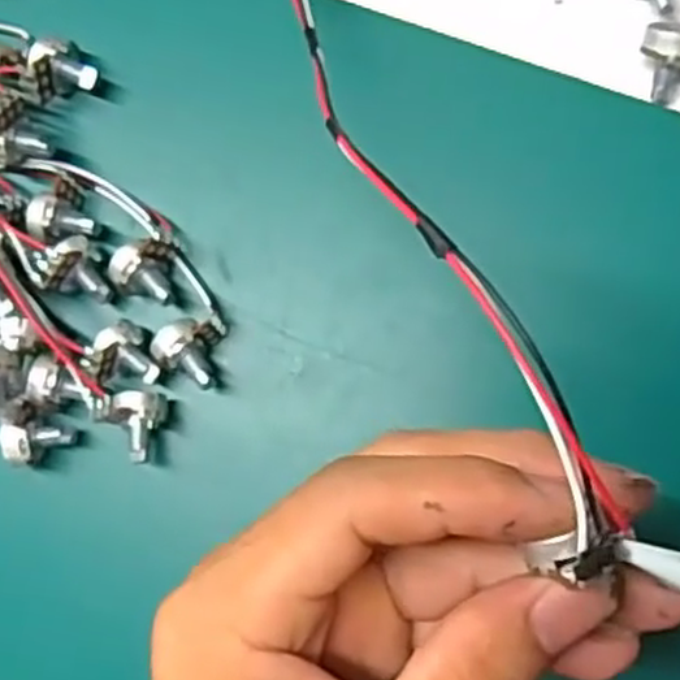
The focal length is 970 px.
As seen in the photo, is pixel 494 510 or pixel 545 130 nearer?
pixel 494 510

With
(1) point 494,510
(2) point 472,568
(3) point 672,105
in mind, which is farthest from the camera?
(3) point 672,105

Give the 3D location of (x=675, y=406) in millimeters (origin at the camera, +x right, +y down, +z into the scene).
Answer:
(95, 19, 278)

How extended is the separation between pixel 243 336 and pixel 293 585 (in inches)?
5.22

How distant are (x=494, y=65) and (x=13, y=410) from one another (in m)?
0.177

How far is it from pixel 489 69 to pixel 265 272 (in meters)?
0.092

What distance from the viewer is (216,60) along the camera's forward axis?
30.6 centimetres

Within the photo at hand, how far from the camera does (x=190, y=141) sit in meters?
0.306

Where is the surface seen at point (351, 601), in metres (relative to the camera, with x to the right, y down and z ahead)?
(0.002, 0.053, 0.198)

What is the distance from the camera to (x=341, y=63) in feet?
0.990

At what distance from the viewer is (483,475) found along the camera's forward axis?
6.76 inches

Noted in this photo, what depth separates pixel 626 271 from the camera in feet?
0.937

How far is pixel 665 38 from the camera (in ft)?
0.889

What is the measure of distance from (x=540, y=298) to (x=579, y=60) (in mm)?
71

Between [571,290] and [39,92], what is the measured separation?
173mm

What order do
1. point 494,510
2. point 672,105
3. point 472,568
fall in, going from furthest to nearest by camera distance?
point 672,105 > point 472,568 > point 494,510

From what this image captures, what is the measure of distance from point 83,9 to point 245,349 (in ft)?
0.415

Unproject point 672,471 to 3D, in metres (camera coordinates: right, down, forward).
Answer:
(0.094, 0.037, 0.275)

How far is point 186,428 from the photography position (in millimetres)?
298

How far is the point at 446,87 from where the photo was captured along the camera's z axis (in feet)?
0.985

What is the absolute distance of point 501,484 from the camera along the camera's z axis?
0.171 m

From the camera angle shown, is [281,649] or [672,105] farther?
[672,105]
